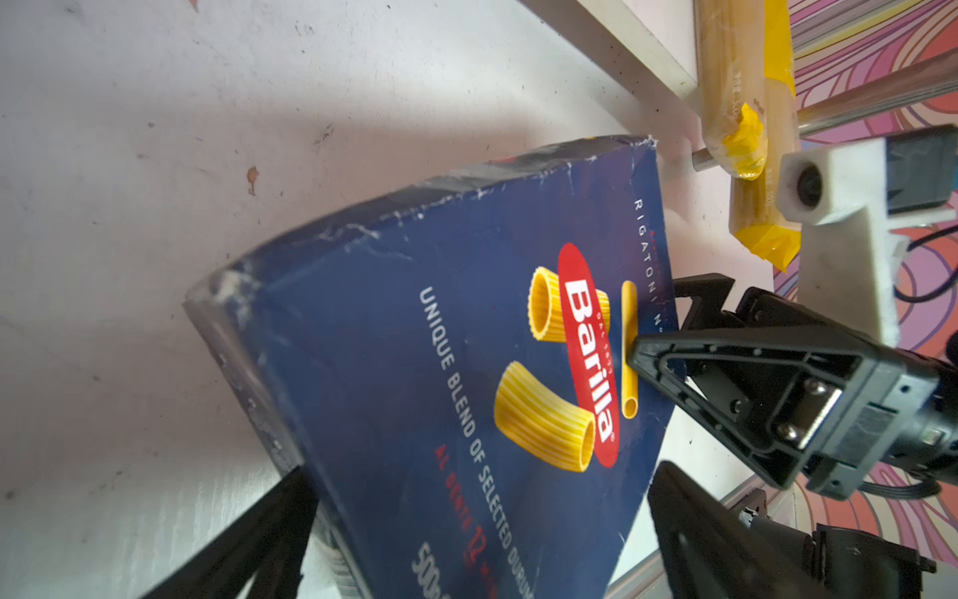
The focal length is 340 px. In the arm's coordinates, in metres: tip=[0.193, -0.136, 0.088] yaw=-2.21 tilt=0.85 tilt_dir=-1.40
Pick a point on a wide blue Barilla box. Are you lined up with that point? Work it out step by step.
Wide blue Barilla box: pixel (420, 335)
Spot straight below the gripper: (479, 487)
Error right in the picture ≈ -0.023 m
Error up in the picture ≈ 0.040 m
Picture right, in the arm's axes = (cos(yaw), sin(yaw)) = (cos(-2.21), sin(-2.21)) = (-0.597, -0.803)
Picture up, in the arm's axes = (-sin(yaw), cos(yaw)) = (0.803, -0.597)
Move = error right * picture right + error up * picture up = -0.023 * (-0.597, -0.803) + 0.040 * (0.803, -0.597) = (0.046, -0.005) m
Goal = tip + move = (0.193, -0.136) + (0.046, -0.005) = (0.239, -0.141) m
Distance to move = sqrt(0.046^2 + (-0.005)^2) = 0.046 m
Lined up (within 0.02 m)? 0.046 >= 0.02, so no
